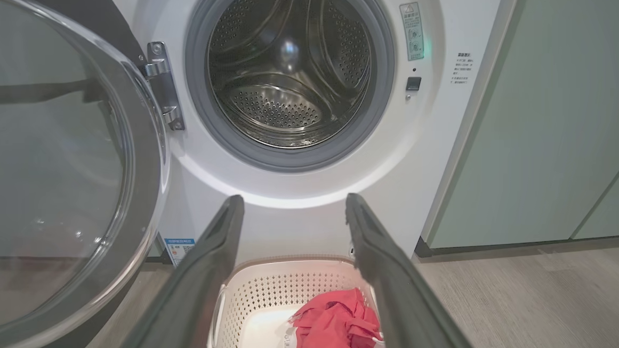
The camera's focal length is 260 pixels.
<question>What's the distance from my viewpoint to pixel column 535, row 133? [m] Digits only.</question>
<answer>0.501</answer>
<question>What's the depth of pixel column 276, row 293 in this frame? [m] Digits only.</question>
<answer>0.594</answer>
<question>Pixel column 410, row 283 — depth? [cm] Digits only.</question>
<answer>6.7</answer>
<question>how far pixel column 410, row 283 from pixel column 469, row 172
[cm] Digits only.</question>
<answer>56.2</answer>
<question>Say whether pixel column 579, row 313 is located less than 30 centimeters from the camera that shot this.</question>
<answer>no</answer>
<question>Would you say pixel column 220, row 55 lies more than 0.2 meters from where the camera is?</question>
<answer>yes</answer>
